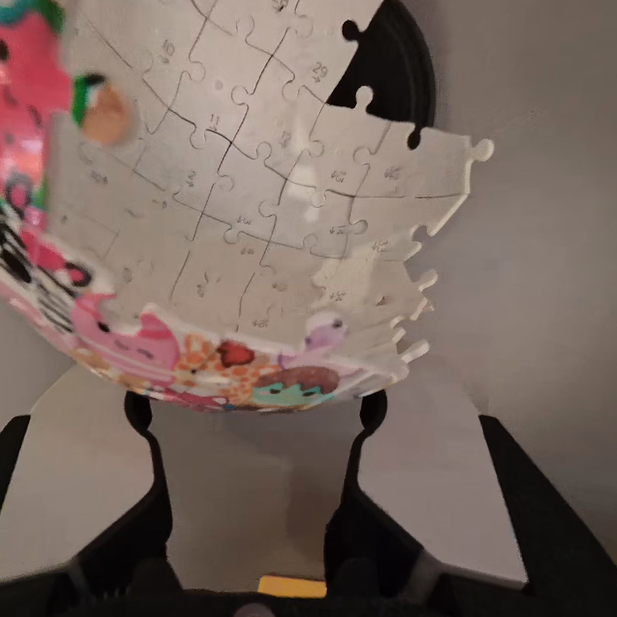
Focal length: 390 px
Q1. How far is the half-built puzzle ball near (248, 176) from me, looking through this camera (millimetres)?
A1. ~143 millimetres

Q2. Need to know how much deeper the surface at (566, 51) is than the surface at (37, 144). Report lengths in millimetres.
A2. ~122 millimetres

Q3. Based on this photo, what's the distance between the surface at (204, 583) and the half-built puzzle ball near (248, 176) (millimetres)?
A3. ~266 millimetres

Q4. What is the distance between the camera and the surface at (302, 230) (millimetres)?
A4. ~149 millimetres

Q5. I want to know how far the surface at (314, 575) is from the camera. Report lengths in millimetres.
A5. ~240 millimetres

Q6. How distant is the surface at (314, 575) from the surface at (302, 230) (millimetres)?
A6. ~225 millimetres

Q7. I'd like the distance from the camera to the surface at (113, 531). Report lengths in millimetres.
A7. ~56 millimetres

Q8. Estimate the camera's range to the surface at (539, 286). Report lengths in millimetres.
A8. ~184 millimetres

